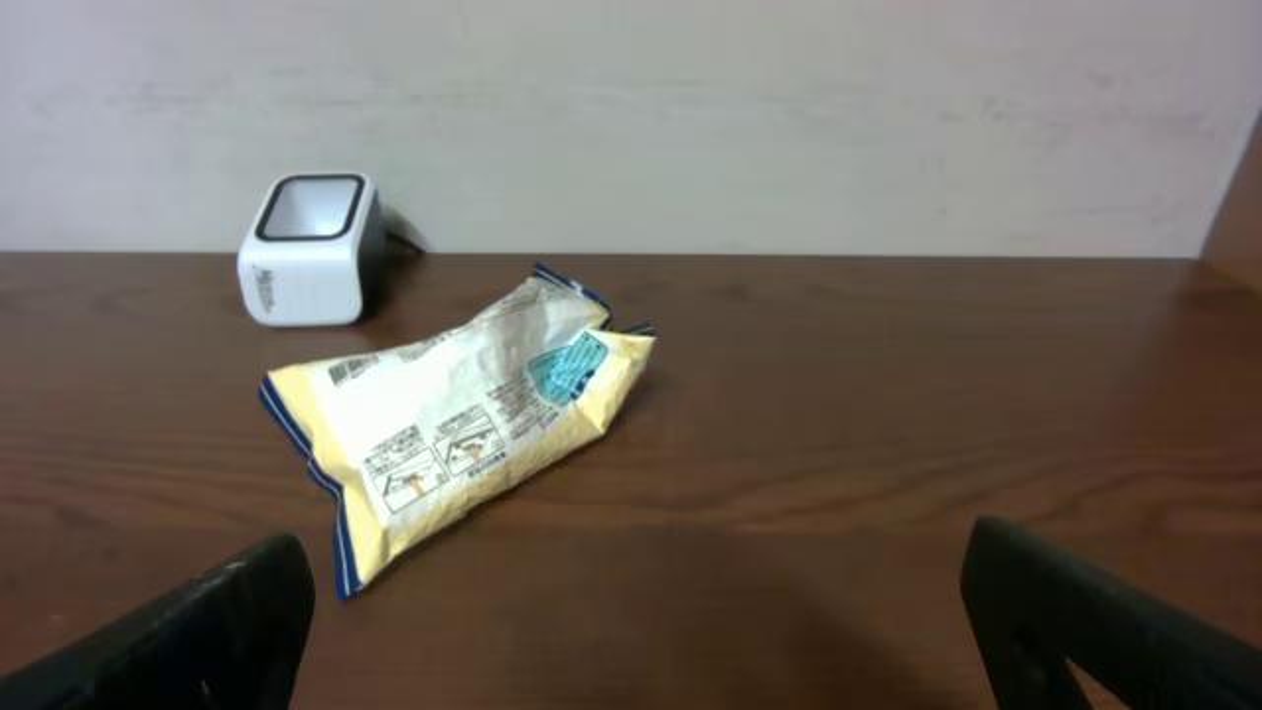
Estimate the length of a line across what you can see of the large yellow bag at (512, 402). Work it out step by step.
True size ~ 18.1 cm
Opposite edges: (316, 481), (651, 347)
Size in the image = sqrt((651 - 316)**2 + (481 - 347)**2) = 361 px
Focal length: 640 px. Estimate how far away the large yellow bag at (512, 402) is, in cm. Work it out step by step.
Distance = focal length * true size / size in the image = 640 * 18.1 / 361 = 32.1 cm
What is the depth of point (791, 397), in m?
0.408
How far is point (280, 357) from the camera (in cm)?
45.1
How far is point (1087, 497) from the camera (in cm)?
32.9
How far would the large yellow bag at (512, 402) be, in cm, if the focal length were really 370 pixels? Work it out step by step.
Distance = focal length * true size / size in the image = 370 * 18.1 / 361 = 18.6 cm
